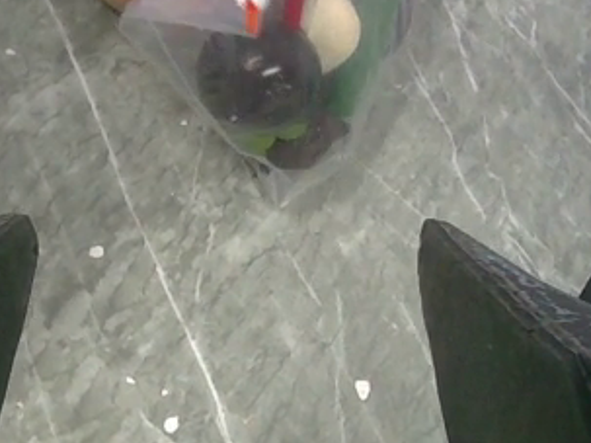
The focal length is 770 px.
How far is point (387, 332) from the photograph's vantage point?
0.44 meters

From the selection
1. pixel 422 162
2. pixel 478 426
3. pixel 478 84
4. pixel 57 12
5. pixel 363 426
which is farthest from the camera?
pixel 478 84

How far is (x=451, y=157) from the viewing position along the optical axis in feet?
1.70

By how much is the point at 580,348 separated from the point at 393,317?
0.36 meters

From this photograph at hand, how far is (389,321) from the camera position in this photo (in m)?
0.45

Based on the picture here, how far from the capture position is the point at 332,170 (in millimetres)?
474

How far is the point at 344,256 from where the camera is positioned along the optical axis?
453 millimetres

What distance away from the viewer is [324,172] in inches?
18.56

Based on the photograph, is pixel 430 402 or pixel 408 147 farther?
pixel 408 147

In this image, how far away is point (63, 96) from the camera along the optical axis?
16.76 inches

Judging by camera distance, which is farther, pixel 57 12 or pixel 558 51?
pixel 558 51

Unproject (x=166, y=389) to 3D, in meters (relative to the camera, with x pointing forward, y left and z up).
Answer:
(0.383, 0.064, -0.082)

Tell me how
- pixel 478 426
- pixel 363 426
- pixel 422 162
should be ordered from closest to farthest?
1. pixel 478 426
2. pixel 363 426
3. pixel 422 162

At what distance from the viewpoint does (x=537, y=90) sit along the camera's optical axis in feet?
1.89

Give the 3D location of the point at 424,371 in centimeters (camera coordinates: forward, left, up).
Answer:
(44.2, -7.2, -8.3)

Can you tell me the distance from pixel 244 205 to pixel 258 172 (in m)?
0.03

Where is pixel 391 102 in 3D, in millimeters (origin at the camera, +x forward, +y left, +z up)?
(517, -64, 81)

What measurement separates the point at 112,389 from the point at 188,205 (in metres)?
0.11

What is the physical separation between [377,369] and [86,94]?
22.5cm

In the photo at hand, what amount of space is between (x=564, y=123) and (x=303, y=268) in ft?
0.84

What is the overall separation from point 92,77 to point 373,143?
0.18 m

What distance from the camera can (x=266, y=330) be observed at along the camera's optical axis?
0.42 meters
